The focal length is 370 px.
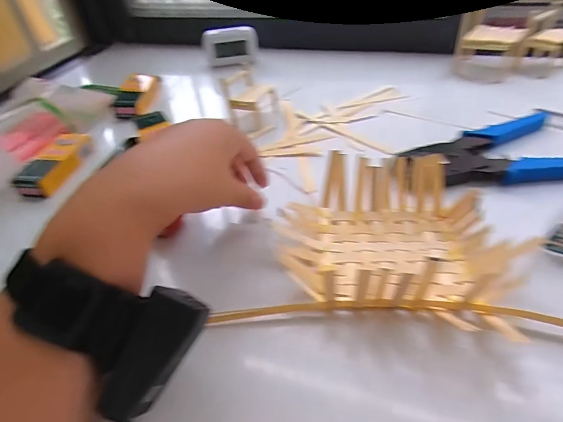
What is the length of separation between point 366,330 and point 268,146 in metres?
0.238

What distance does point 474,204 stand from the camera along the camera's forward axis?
29.7 centimetres

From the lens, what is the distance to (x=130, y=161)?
8.25 inches

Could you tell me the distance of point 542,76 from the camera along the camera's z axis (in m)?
0.497

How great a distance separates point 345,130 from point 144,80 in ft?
1.022

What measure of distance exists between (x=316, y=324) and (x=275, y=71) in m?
0.455

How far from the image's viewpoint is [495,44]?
1.567 ft

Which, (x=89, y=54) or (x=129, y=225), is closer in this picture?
(x=129, y=225)

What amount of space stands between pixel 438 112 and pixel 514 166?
12.9cm

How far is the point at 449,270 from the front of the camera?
0.919 ft

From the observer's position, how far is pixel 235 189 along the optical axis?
0.894 feet

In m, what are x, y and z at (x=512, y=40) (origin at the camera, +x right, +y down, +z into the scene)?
(0.293, -0.217, 0.477)

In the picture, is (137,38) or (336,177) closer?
(336,177)

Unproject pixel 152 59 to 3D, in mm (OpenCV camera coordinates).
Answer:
(-288, -336, 807)

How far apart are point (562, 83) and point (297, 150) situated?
0.352 metres

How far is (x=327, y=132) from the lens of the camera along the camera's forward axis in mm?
442

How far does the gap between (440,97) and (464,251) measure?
257mm

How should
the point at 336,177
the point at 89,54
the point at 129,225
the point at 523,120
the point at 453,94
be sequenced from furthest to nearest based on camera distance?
the point at 89,54 → the point at 453,94 → the point at 523,120 → the point at 336,177 → the point at 129,225

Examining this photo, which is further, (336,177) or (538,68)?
(538,68)

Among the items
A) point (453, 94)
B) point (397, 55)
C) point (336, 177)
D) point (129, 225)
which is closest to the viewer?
point (129, 225)

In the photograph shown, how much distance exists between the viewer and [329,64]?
607mm

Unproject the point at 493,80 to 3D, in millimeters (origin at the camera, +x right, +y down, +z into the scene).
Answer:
(282, -174, 500)

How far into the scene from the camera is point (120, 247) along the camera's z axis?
201 mm
